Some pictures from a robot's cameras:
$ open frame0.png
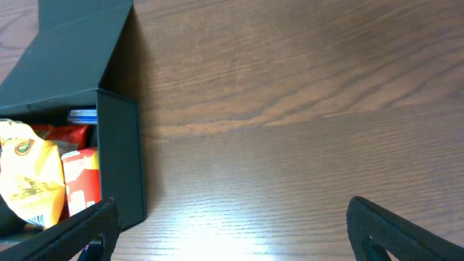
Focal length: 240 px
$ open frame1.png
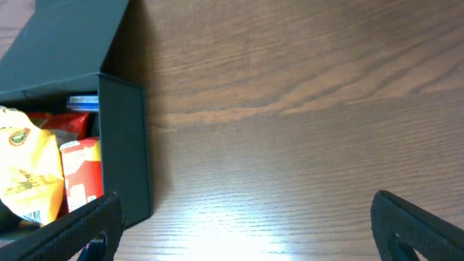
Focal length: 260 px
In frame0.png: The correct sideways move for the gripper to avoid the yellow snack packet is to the right.
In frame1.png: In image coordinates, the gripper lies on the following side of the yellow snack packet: right.
